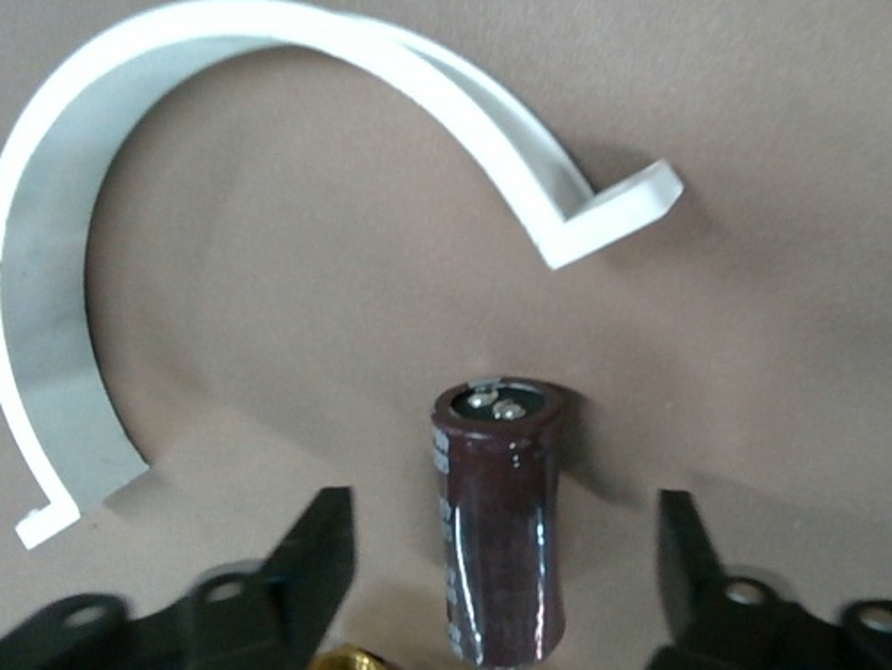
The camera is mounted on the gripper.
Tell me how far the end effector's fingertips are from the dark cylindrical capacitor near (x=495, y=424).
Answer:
3.5 centimeters
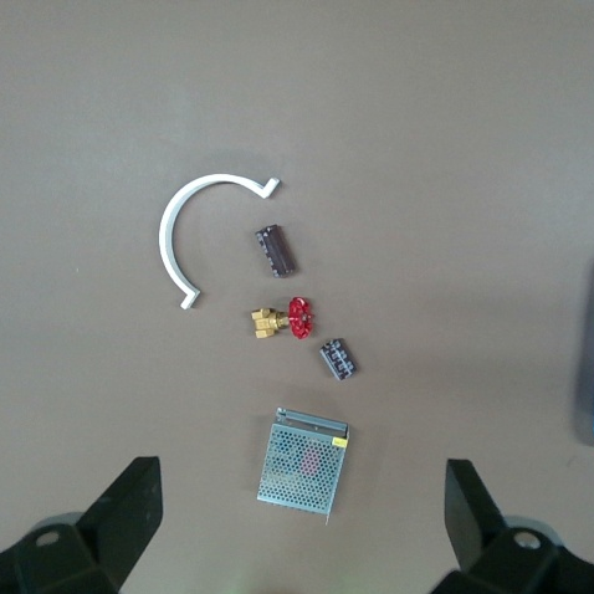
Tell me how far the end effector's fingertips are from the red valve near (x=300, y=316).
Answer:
42.5 centimeters
